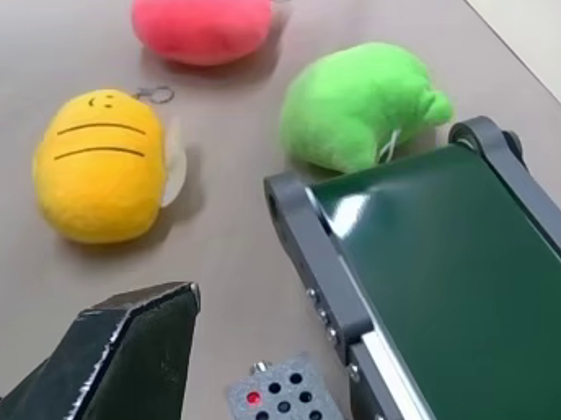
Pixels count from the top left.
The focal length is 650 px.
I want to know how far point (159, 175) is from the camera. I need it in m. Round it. 0.36 meters
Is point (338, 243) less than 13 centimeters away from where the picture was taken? no
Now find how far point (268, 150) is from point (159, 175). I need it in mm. 72 millimeters
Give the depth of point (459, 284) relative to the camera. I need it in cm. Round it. 26 centimeters
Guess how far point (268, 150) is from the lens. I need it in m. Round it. 0.40 meters
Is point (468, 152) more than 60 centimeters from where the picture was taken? no
